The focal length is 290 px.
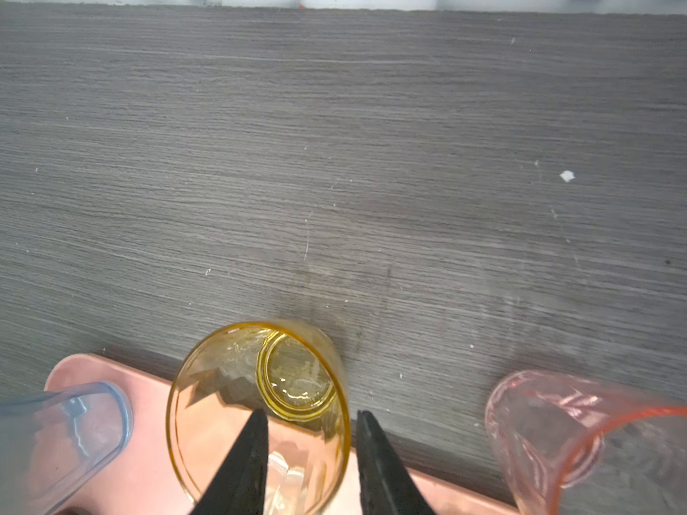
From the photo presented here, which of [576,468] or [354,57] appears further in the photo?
[354,57]

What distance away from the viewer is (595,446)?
0.625ft

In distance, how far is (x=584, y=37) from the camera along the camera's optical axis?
21.5 centimetres

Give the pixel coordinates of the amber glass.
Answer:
(209,400)

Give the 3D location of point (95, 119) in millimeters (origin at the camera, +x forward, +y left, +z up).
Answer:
(244, 229, 120)

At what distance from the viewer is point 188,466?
0.12m

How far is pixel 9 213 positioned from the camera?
0.24 meters

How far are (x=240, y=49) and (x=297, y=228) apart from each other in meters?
0.15

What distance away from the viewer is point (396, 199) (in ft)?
0.70

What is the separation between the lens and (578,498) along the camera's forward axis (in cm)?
18.9

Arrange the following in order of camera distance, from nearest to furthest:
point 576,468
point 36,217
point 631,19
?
point 576,468 → point 631,19 → point 36,217

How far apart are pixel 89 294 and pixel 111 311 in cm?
2.8

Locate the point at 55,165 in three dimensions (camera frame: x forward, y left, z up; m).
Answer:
(0.244, 0.271, 0.081)

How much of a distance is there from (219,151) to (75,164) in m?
0.14

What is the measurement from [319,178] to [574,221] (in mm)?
173

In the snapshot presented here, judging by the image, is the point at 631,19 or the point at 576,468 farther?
the point at 631,19

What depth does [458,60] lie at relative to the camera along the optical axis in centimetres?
22.1

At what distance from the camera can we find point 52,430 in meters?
0.15
